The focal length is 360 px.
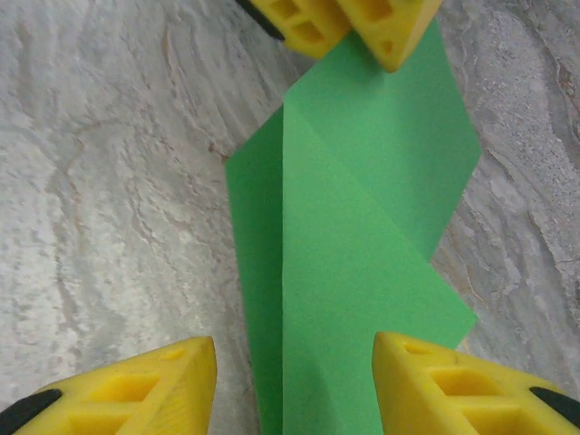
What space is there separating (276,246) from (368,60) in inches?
2.91

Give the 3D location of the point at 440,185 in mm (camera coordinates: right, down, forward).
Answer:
(69, -15, 163)

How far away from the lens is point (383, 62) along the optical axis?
120 mm

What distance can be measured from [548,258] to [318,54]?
0.508ft

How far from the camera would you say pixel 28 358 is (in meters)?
0.111

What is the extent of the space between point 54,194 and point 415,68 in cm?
15.0

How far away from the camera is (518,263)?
0.569ft

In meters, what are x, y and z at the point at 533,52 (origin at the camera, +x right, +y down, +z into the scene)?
(0.166, -0.114, 0.240)

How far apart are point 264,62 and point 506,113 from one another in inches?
5.79

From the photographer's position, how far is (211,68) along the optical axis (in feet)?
0.549

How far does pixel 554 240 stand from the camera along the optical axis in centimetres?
18.5

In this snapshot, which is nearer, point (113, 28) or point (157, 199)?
point (157, 199)

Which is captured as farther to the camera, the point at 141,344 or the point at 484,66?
the point at 484,66

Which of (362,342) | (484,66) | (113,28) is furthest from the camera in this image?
(484,66)

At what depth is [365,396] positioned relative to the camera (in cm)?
11.4

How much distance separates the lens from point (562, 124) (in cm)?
22.0

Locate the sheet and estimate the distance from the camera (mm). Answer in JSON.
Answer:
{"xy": [353, 236], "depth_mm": 111}

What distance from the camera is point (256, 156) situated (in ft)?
0.473
